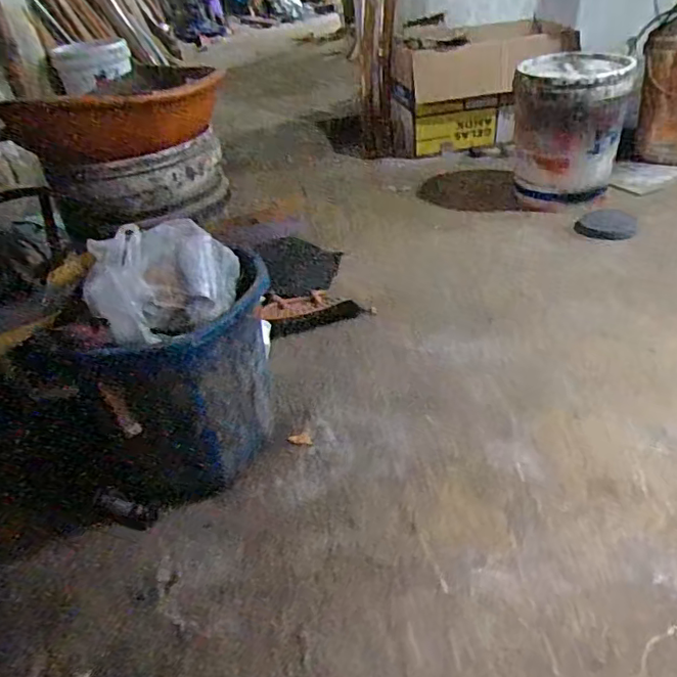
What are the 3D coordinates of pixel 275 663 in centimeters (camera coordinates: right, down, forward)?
(-7.6, 39.1, 70.2)

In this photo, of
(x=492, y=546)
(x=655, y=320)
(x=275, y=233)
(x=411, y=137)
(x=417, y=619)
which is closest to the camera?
(x=417, y=619)

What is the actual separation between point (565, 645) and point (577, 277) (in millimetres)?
881

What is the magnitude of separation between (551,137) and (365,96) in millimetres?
829

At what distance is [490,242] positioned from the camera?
1.523 m

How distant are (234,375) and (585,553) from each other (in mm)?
539

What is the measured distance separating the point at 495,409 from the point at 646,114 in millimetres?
1304

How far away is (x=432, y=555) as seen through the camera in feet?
2.564

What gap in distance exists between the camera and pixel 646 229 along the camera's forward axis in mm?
1488

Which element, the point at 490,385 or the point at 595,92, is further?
the point at 595,92

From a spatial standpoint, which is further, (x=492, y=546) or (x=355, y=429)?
(x=355, y=429)

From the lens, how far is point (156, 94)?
37.87 inches

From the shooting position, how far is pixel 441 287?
1.373 metres

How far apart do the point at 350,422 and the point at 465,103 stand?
4.643 ft

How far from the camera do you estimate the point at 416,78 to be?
6.305 feet

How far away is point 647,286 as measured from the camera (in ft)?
4.189

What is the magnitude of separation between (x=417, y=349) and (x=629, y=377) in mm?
381

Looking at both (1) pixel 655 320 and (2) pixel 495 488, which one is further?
(1) pixel 655 320

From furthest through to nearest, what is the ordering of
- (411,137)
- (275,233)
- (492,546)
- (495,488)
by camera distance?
(411,137) → (275,233) → (495,488) → (492,546)

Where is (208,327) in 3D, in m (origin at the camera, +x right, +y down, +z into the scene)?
(-0.180, -0.015, 0.802)

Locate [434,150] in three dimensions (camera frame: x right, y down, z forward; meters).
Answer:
(0.336, -0.659, 2.046)

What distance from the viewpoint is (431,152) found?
6.722ft

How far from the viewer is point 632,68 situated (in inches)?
57.14
